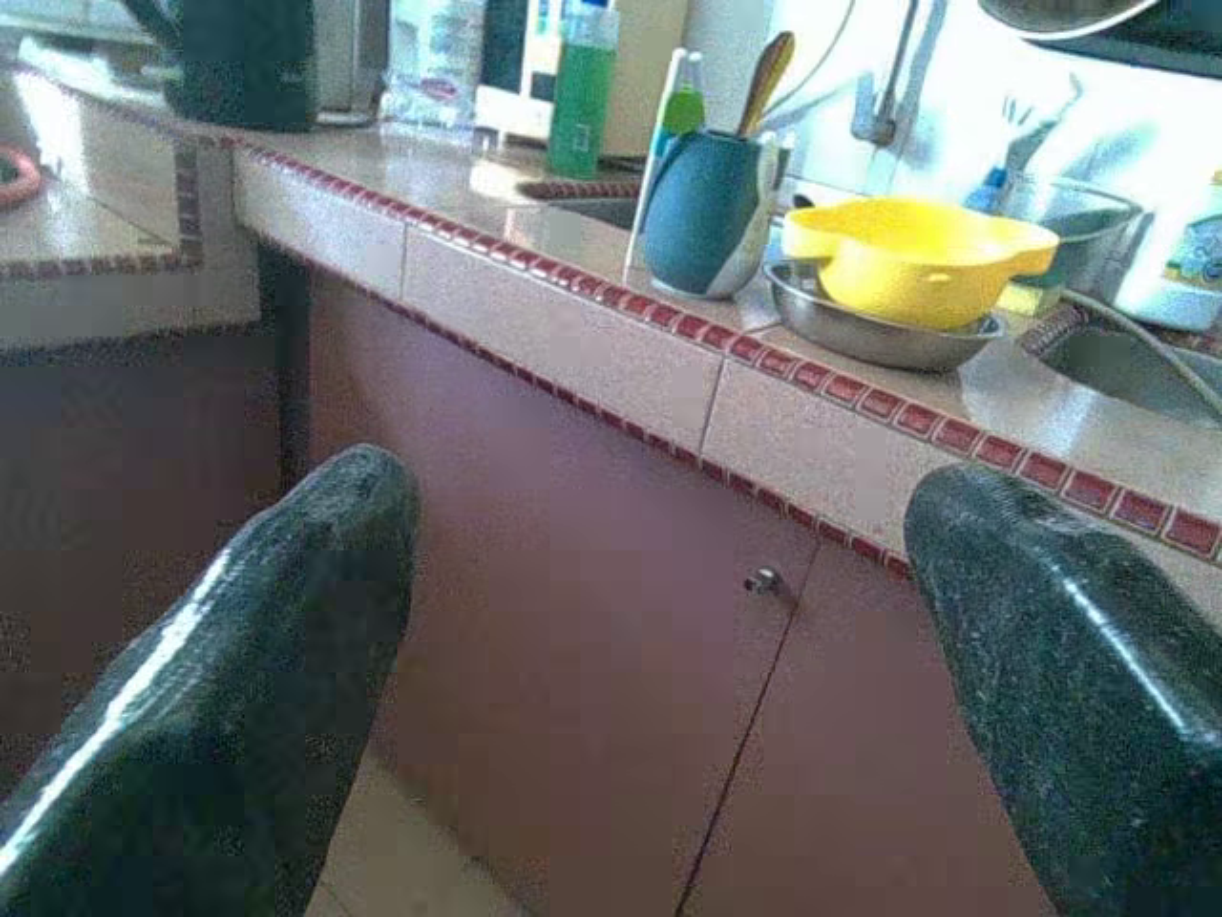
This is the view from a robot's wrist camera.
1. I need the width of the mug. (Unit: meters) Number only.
0.076
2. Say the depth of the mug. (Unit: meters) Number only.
0.454
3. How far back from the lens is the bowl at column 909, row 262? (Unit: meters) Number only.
0.391
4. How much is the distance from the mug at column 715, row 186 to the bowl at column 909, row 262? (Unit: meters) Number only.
0.126
